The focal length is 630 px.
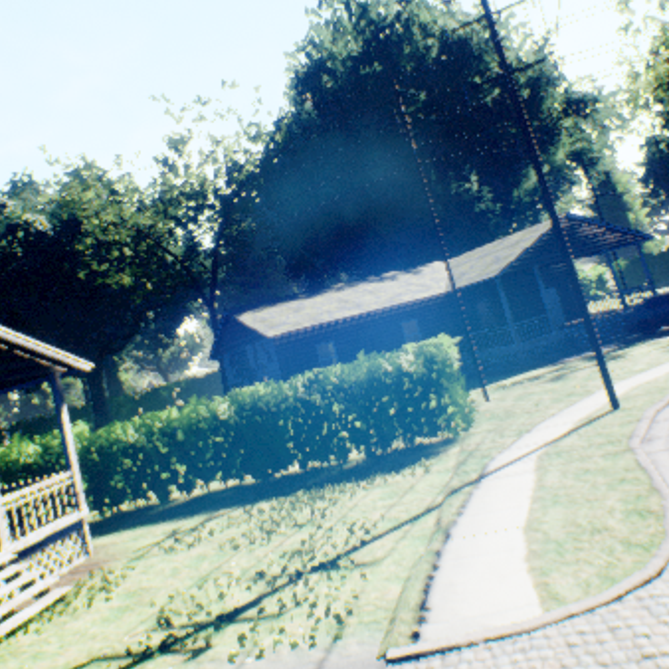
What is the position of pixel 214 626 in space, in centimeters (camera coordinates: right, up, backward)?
(-166, -394, -941)

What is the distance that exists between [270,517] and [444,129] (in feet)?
136

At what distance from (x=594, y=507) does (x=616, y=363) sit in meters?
14.7

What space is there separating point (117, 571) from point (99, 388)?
57431 mm

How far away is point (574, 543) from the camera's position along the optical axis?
8.62m

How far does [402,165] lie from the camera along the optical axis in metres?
48.7

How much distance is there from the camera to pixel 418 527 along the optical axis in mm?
11358

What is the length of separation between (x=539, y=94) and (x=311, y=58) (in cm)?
2161

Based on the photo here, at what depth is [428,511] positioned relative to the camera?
39.7ft

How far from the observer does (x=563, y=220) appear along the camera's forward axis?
107 feet

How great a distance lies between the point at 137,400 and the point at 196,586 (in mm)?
73428

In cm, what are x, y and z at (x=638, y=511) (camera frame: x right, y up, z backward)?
(414, -233, -906)

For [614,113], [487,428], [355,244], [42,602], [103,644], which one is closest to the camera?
[103,644]

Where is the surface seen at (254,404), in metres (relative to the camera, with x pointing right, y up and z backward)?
(-2.34, -1.91, -18.96)

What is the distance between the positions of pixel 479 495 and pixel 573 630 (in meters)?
5.12

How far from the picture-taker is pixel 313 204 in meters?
49.3

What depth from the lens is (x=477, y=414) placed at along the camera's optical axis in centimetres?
2023

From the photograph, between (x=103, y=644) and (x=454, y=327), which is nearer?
(x=103, y=644)

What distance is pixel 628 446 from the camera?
12274 mm

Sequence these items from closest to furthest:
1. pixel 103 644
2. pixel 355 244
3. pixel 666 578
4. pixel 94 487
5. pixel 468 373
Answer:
pixel 666 578 → pixel 103 644 → pixel 94 487 → pixel 468 373 → pixel 355 244

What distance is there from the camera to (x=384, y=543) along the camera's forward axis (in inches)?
435

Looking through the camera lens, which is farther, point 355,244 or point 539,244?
point 355,244

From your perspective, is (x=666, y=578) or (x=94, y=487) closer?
(x=666, y=578)
